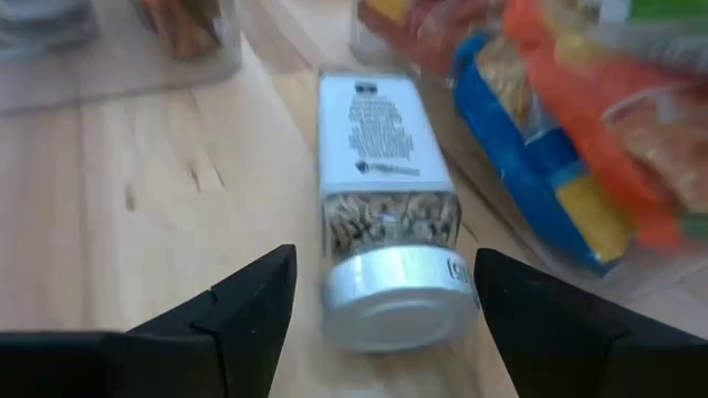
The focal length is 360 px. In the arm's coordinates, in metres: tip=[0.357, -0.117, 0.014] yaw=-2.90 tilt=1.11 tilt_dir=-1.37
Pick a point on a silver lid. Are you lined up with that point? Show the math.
Silver lid: at (395, 293)
Where the gripper would land if lowered straight down: (389, 262)
Gap right in the image ≈ -0.001 m
Gap up in the image ≈ -0.017 m
Image right, in the arm's axes = (cos(yaw), sin(yaw)) = (cos(-2.90), sin(-2.90)) = (-0.971, -0.239)
Image up, in the arm's axes = (-sin(yaw), cos(yaw)) = (0.239, -0.971)
Move = gap right × image right + gap up × image up = -0.001 × (-0.971, -0.239) + (-0.017) × (0.239, -0.971) = (-0.003, 0.017) m
New position = tip + move = (0.357, -0.117) + (-0.003, 0.017) = (0.354, -0.100) m
Distance to move = √((-0.003)² + 0.017²) = 0.017 m
Lined up (within 0.02 m)? 0.017 < 0.02, so yes
